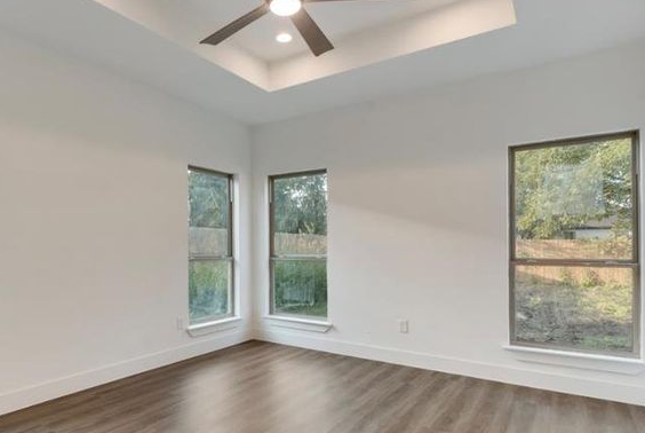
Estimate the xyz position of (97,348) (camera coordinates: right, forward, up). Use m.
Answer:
(-1.91, 3.57, -1.12)

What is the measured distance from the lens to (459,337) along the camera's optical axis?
173 inches

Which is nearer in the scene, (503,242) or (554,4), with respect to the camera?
(554,4)

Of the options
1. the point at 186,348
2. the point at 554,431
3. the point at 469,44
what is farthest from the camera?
the point at 186,348

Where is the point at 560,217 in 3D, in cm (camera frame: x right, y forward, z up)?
(193, 420, -2)

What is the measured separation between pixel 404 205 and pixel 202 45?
2.41 metres

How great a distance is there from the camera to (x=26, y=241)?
10.2 feet

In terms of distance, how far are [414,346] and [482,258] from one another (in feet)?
3.47

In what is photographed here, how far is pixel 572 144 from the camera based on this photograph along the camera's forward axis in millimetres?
4193

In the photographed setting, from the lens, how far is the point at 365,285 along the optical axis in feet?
16.0

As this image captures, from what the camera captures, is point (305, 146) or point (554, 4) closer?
point (554, 4)

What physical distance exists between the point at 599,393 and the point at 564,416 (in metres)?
0.59

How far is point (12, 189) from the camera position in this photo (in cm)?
303

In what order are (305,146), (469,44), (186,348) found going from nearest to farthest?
(469,44) → (186,348) → (305,146)

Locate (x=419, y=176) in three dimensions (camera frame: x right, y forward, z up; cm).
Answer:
(89, 469, 37)

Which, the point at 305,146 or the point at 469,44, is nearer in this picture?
the point at 469,44

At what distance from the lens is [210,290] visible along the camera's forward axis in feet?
16.5

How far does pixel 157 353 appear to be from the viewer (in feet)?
13.6

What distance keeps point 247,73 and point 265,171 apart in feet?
4.92

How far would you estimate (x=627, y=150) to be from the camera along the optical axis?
13.2 feet

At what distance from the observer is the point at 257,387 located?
12.2ft

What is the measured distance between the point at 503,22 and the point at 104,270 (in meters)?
3.59

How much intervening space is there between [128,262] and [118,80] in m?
1.62
